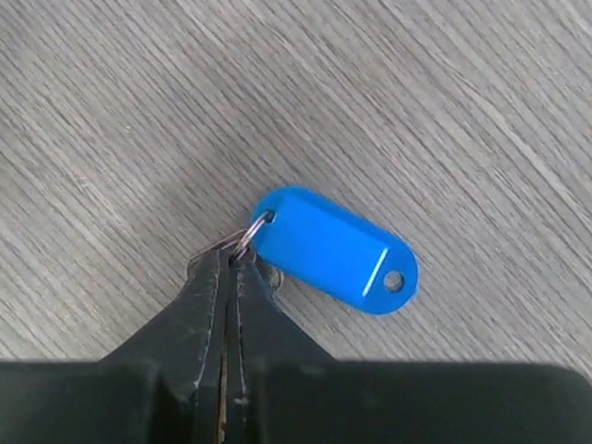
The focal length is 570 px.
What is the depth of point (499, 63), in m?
0.155
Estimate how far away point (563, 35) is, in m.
0.155
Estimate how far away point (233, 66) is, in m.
0.151
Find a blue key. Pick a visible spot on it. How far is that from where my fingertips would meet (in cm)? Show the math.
Where the fingertips would meet: pixel (225, 275), depth ≈ 14.9 cm
Blue key: pixel (333, 252), depth ≈ 14.6 cm
Forward = object depth - fingertip depth = 14.6 - 14.9 = -0.3 cm
Right of the fingertips ≈ 2.8 cm
Down from the fingertips ≈ -0.6 cm
Distance = √(forward² + right² + down²) = √((-0.3)² + 2.8² + (-0.6)²) = 2.9 cm
